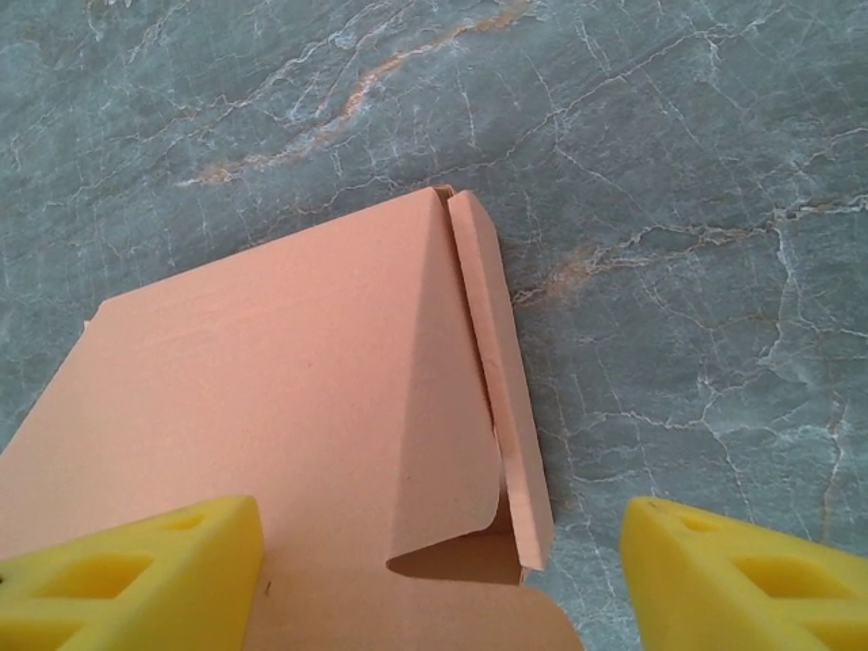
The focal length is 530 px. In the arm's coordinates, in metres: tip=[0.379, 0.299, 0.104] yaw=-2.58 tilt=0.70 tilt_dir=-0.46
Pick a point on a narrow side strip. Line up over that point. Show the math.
Narrow side strip: pixel (495, 393)
Going straight down, the gripper lands at: (520, 477)
Gap right in the picture ≈ -0.005 m
Gap up in the picture ≈ 0.022 m
Picture right, in the arm's axes = (cos(yaw), sin(yaw)) = (cos(-2.58), sin(-2.58)) = (-0.846, -0.533)
Picture up, in the arm's axes = (-sin(yaw), cos(yaw)) = (0.533, -0.846)
Move = gap right × picture right + gap up × picture up = -0.005 × (-0.846, -0.533) + 0.022 × (0.533, -0.846) = (0.016, -0.016) m
New position = tip + move = (0.379, 0.299) + (0.016, -0.016) = (0.395, 0.283) m
Distance to move = √(0.016² + (-0.016)²) = 0.023 m
Lined up already (within 0.02 m)? 0.023 ≥ 0.02, so no
